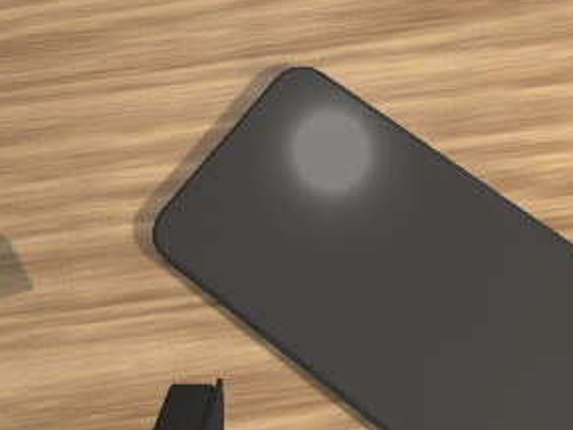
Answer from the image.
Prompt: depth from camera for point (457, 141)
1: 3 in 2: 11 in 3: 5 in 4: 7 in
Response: 2

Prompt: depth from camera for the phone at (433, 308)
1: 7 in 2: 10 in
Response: 2

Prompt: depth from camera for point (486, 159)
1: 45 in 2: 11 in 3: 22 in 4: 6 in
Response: 2

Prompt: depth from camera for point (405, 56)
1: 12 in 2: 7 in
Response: 1

